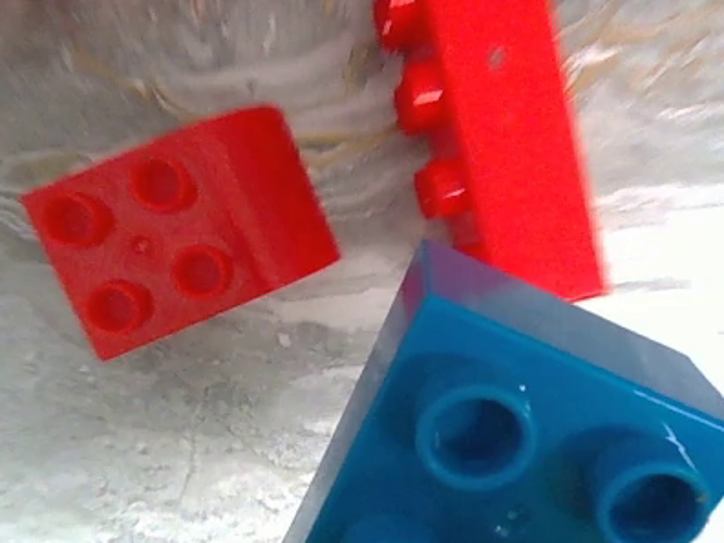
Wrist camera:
Give me the longest visible dimension of the red lego at pixel (198,222).
2 inches
how far is the red lego at pixel (198,222) from the blue lego at pixel (527,456) in real life
3 inches
Need the farther of the red lego at pixel (198,222) and the blue lego at pixel (527,456) from the camera.
The red lego
Quick check: the red lego at pixel (198,222) wider than 0.5 inches? Reply YES or NO.
YES
